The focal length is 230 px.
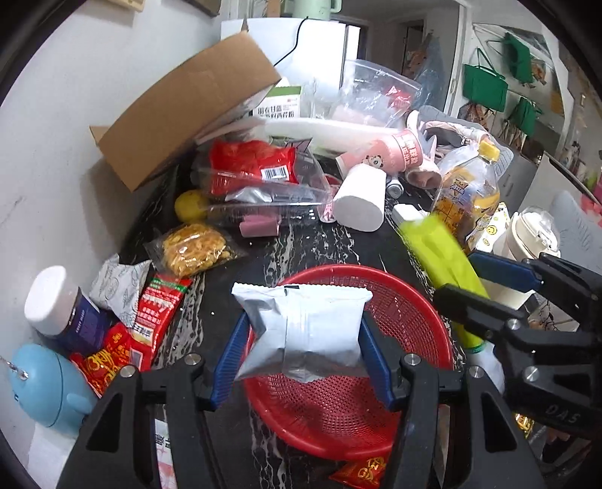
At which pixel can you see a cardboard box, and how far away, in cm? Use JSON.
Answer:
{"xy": [181, 113], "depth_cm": 20.0}

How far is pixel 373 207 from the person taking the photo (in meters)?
0.325

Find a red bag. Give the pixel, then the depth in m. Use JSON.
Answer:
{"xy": [252, 169], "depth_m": 0.330}

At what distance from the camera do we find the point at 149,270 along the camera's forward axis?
0.267m

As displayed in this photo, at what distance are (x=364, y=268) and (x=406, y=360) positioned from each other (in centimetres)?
15.8

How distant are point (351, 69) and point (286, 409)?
577mm

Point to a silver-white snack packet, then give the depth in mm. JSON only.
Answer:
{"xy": [305, 339], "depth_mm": 94}

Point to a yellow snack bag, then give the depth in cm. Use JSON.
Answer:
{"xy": [196, 248], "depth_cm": 27.5}

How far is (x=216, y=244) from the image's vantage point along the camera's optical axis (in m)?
0.290

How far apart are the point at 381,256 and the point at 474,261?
200mm

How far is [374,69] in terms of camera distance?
359mm

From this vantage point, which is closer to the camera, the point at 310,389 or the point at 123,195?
the point at 310,389

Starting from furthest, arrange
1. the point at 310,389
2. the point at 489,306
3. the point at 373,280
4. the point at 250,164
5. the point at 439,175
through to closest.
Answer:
the point at 439,175, the point at 250,164, the point at 373,280, the point at 310,389, the point at 489,306

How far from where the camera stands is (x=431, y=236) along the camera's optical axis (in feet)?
0.428

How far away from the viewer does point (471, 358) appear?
0.094 meters

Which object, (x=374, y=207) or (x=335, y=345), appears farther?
(x=374, y=207)

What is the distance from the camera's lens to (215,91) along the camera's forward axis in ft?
0.658

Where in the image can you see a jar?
(60, 312)

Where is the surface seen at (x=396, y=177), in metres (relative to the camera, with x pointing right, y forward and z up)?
(0.206, 0.443, 0.164)

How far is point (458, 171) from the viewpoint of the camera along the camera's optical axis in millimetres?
230

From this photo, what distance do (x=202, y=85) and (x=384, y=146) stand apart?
349 millimetres

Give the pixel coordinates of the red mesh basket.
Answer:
[414,301]

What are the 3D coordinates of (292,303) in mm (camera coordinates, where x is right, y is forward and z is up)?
(-3, 104, -22)
